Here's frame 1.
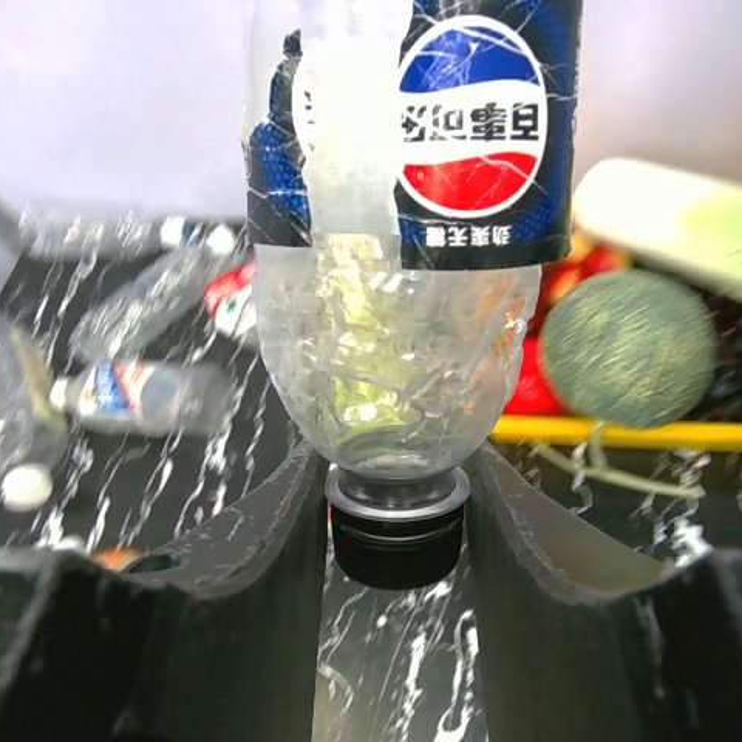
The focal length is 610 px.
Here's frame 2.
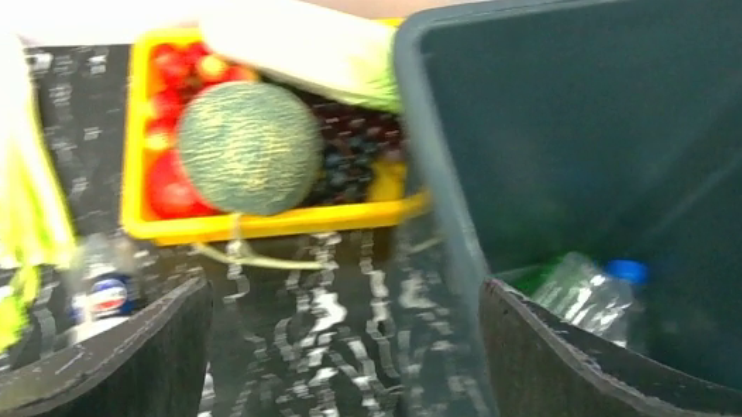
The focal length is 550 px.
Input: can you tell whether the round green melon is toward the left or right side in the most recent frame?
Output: left
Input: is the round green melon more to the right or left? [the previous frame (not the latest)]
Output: right
